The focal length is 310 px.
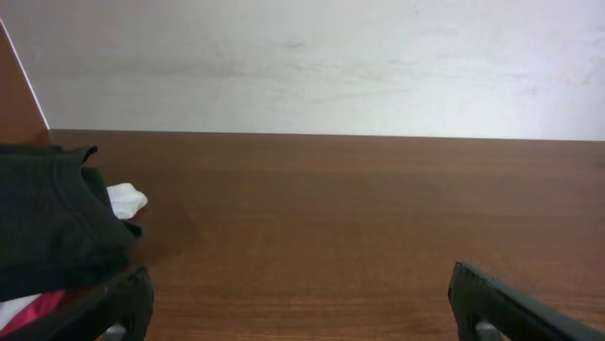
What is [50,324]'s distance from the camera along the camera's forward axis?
0.061 m

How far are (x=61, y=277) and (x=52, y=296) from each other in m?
0.022

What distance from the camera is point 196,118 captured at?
24.21 inches

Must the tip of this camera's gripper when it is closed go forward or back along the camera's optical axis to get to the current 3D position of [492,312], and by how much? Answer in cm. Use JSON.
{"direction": "back", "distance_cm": 2.0}

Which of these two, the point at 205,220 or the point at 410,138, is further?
the point at 410,138

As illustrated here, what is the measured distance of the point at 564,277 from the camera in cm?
31.6

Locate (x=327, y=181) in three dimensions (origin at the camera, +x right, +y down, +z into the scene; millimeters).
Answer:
(37, 15, 472)

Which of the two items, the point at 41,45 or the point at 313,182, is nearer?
the point at 313,182

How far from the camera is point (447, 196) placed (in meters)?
0.440

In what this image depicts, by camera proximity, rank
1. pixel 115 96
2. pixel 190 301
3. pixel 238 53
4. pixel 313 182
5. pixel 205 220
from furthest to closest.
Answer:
1. pixel 115 96
2. pixel 238 53
3. pixel 313 182
4. pixel 205 220
5. pixel 190 301

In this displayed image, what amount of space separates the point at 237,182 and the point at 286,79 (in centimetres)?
22.4

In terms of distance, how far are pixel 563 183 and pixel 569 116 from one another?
200mm

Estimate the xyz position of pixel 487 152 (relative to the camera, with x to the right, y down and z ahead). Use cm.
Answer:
(33.9, -3.4, 56.3)

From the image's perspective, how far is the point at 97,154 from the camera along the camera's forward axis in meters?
0.542

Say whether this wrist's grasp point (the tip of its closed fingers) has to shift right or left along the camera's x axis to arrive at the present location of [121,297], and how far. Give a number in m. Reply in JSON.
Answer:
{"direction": "left", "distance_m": 0.046}

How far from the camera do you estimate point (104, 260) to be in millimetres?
278

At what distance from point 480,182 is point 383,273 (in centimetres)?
26.4

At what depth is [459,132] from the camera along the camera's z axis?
2.014ft

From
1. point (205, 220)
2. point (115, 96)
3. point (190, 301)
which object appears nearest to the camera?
point (190, 301)

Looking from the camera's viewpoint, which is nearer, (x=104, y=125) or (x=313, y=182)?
(x=313, y=182)

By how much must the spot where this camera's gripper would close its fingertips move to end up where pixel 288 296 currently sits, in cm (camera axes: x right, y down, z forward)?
(-1.3, 8.6, 19.6)

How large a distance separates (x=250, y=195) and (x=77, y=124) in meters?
0.454

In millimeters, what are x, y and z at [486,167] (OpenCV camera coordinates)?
(310, -7, 517)

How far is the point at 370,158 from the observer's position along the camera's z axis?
53.9 cm

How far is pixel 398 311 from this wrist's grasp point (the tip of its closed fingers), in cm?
22.4

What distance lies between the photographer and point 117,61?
562mm

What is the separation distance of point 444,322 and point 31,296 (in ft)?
1.154
